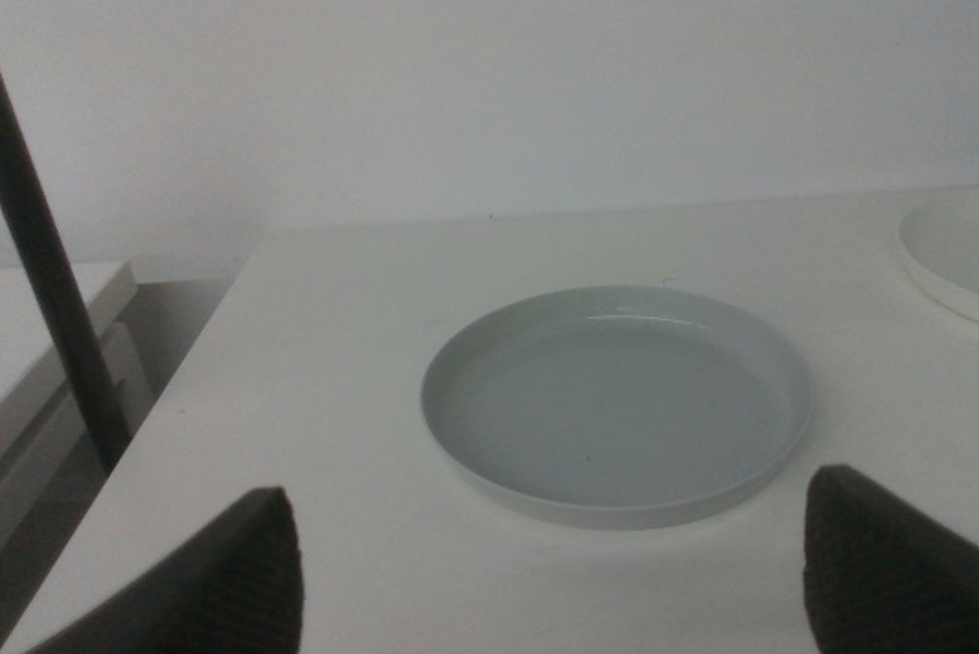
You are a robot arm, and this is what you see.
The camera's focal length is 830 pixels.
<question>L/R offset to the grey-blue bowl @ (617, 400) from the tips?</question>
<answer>Looks like 0.037 metres right.</answer>
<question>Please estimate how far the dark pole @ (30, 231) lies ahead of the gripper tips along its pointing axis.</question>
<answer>That'd be 0.290 metres.</answer>
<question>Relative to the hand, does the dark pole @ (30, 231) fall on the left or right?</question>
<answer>It's left for the dark pole @ (30, 231).</answer>
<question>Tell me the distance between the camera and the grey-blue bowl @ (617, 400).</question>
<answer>The camera is 0.411 metres from the grey-blue bowl @ (617, 400).</answer>
